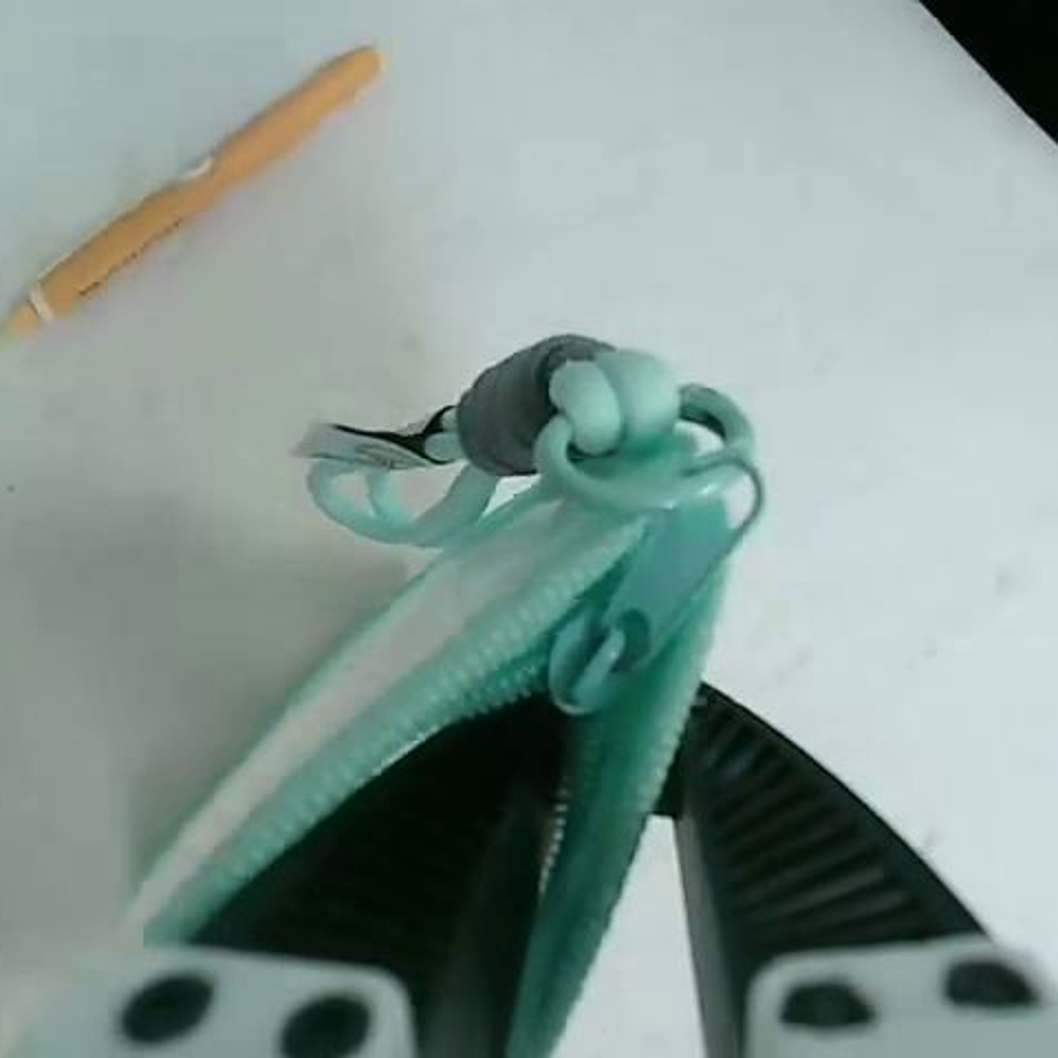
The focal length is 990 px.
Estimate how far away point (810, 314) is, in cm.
34.2
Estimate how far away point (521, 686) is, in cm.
12.2
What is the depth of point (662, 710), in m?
0.12
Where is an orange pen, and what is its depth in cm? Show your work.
Pixel: (199, 188)
Edge pixels: (3, 331), (381, 53)
Size in the image = √((381 - 3)² + (331 - 53)²) = 469 px
True size ≈ 13.8 cm
Distance from the camera = focal length × true size / size in the image = 990 × 13.8 / 469 = 29.1 cm
